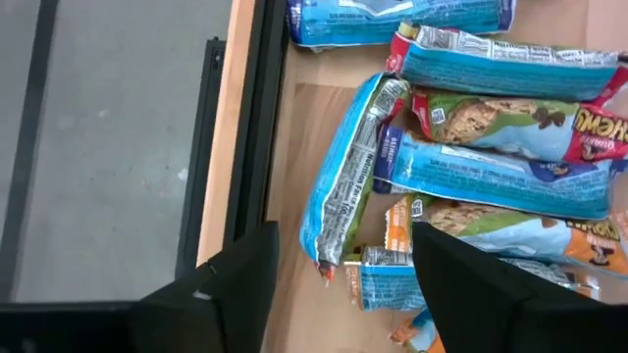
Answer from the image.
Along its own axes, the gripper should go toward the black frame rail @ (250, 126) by 51 millimeters to the left and 19 millimeters up.
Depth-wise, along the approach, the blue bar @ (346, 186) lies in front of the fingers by 66 millimeters.
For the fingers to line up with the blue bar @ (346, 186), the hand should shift 6 millimeters to the right.
